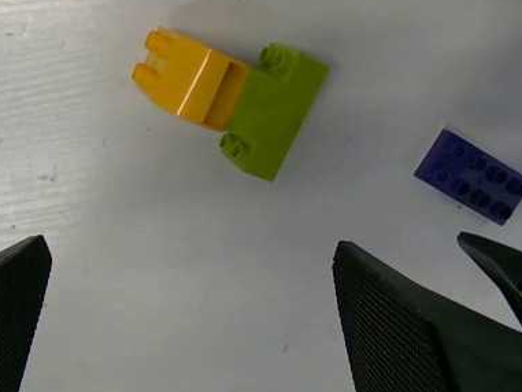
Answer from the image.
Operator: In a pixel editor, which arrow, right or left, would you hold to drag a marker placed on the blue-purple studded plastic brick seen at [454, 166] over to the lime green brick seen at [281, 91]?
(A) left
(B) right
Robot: A
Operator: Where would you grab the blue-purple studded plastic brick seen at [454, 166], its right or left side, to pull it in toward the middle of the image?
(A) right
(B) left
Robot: B
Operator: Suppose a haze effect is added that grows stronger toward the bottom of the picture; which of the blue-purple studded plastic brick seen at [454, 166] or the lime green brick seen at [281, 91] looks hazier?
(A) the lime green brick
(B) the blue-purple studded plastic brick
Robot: B
